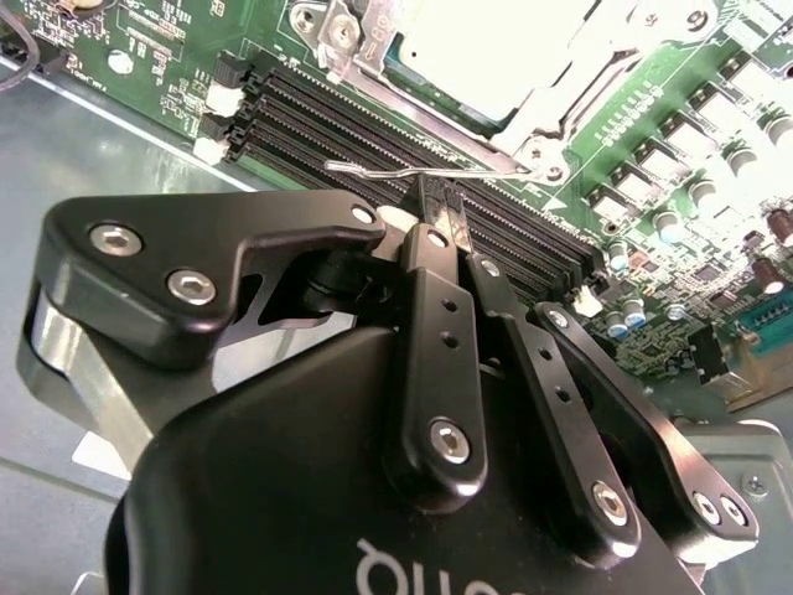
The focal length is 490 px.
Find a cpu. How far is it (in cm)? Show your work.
Location: (496, 42)
Endpoints: (400, 60), (566, 60)
Size in pixels = 566 - 400 = 166 px
True size ≈ 4.7 cm
Depth = focal length · true size / size in pixels = 490 · 4.7 / 166 = 13.9 cm
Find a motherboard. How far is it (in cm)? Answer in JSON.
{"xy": [162, 51], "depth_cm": 16.4}
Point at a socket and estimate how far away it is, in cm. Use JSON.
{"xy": [521, 138], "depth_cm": 15.7}
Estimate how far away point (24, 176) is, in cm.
14.8
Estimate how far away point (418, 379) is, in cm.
7.7
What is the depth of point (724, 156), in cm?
15.7
